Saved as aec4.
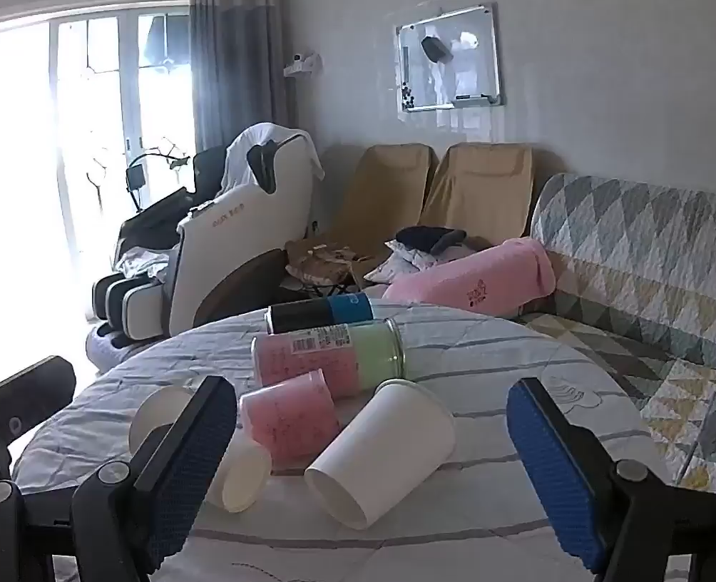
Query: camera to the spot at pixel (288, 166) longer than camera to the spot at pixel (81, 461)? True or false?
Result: true
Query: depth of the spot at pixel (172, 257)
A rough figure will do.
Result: 1.6 meters
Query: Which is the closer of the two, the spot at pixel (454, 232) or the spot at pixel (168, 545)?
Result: the spot at pixel (168, 545)
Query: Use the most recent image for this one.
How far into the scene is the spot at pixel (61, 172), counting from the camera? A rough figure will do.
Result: 2.2 meters
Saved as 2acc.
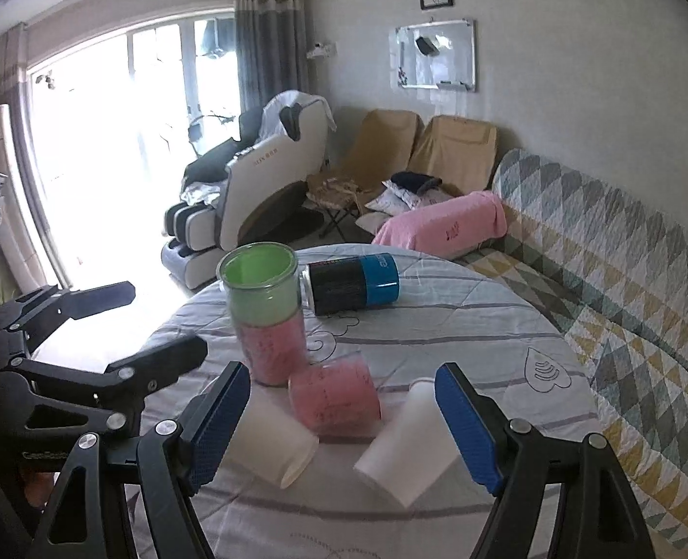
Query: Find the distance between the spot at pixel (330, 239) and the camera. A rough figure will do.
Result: 2.0 meters
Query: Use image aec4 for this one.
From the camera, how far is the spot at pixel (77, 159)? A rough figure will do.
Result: 2.2 meters
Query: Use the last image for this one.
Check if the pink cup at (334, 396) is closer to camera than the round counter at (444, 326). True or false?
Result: true
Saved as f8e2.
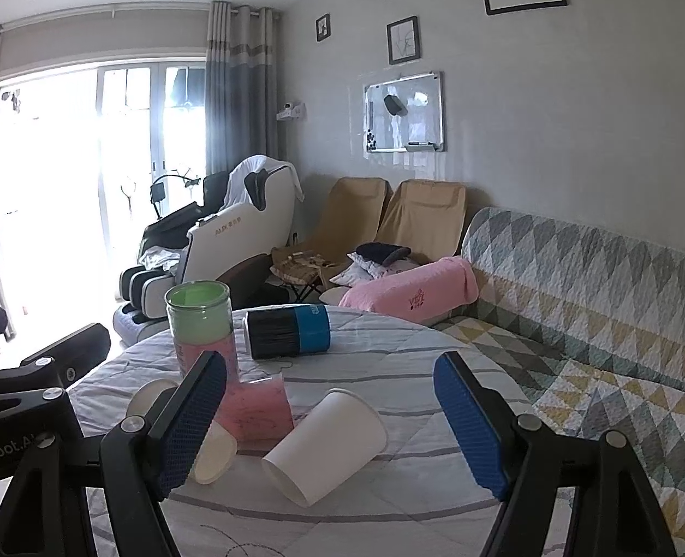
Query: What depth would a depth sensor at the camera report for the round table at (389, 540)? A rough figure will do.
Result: 0.2 meters
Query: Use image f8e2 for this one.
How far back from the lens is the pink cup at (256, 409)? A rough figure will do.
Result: 0.3 meters
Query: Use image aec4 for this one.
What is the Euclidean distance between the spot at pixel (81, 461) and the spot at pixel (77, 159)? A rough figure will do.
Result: 2.6 meters
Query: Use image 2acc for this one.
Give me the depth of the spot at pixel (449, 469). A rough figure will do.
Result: 0.2 meters
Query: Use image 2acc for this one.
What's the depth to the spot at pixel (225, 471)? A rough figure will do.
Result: 0.2 meters
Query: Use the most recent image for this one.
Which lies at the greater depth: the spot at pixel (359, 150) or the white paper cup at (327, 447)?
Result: the spot at pixel (359, 150)
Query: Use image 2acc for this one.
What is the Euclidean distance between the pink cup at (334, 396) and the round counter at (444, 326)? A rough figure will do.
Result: 0.2 meters
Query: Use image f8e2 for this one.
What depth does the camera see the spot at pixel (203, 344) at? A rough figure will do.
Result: 0.3 meters
